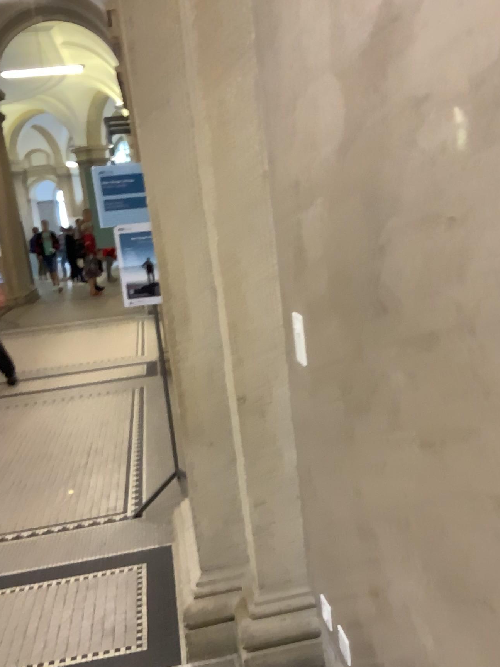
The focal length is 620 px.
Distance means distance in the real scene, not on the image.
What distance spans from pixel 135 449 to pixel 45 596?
1567 millimetres

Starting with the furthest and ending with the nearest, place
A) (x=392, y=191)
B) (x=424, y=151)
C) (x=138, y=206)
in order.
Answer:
(x=138, y=206) > (x=392, y=191) > (x=424, y=151)

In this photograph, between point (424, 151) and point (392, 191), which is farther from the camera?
point (392, 191)

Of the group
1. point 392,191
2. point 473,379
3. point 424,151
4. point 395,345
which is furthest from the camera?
point 395,345

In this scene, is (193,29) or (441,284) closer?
(441,284)

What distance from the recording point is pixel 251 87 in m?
1.78

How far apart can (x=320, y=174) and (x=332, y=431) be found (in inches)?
24.7

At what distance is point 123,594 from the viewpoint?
2.61 metres

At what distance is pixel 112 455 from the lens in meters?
4.17

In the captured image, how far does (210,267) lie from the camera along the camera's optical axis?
2042 mm

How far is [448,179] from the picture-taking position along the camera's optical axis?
0.80 meters

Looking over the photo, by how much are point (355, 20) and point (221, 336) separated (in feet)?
3.71

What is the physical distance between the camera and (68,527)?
10.7 feet

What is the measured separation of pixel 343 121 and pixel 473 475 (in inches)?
26.5

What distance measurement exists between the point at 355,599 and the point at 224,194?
45.9 inches

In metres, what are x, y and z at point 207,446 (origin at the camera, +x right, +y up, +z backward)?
(-0.15, -0.39, -2.14)

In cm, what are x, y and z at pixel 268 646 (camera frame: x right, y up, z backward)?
(6, -104, -205)

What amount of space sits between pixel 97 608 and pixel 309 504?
1170mm

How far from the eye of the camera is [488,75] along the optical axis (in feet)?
2.22

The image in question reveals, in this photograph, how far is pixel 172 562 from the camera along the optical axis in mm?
2667

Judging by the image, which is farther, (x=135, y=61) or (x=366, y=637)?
(x=135, y=61)

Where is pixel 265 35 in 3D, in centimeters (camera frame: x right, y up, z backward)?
(4, 77, -161)

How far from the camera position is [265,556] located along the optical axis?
207cm
